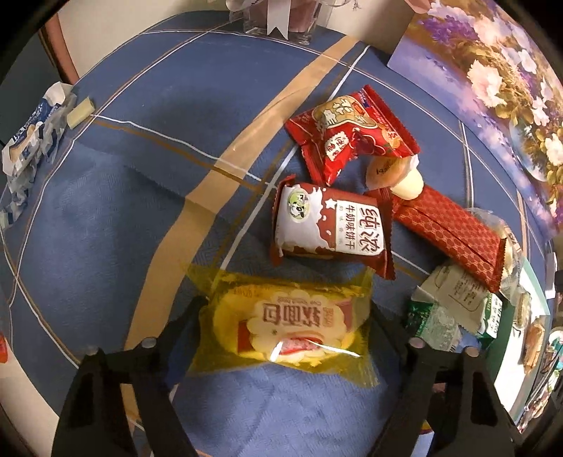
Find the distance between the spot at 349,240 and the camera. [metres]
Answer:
0.122 metres
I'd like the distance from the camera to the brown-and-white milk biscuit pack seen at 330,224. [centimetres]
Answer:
12.2 centimetres
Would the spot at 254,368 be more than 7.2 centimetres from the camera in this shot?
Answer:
Yes
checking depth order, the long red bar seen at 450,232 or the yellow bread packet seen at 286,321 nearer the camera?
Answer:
The yellow bread packet
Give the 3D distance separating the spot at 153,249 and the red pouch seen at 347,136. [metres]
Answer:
0.146 metres
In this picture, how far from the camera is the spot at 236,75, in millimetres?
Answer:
178 millimetres
